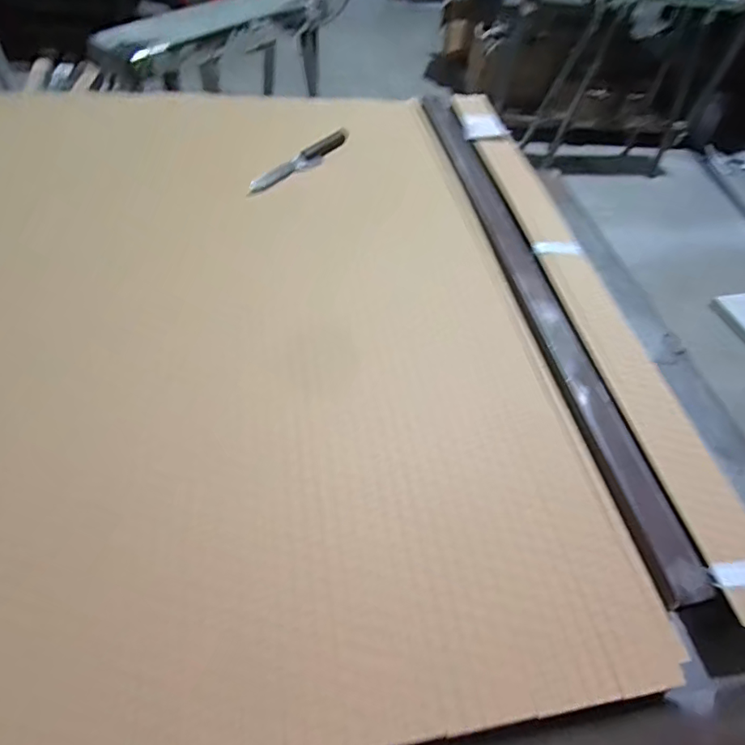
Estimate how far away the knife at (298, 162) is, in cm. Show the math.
Opposite edges: (248, 194), (347, 134)
True span across the line of sight ≈ 19.2 cm
Span in pixels = √((347 − 248)² + (194 − 134)²) = 116 px
Focal length ≈ 480 px
Depth = focal length × true span / span in pixels = 480 × 19.2 / 116 = 79.4 cm
